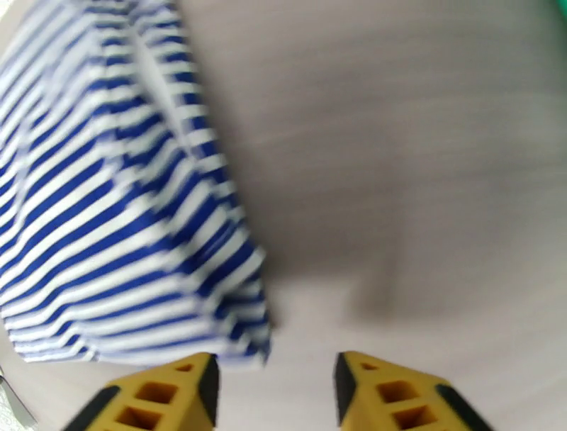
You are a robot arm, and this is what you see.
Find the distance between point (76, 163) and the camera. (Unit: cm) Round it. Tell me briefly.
It's about 10 centimeters away.
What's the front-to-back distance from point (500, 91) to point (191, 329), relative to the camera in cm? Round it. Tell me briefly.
by 3 centimeters
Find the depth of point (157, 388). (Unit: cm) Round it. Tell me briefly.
It's roughly 7 centimeters from the lens.
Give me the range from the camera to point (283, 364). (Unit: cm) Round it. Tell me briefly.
I'd say 12 centimeters.
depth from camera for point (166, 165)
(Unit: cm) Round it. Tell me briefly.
I'd say 10 centimeters.
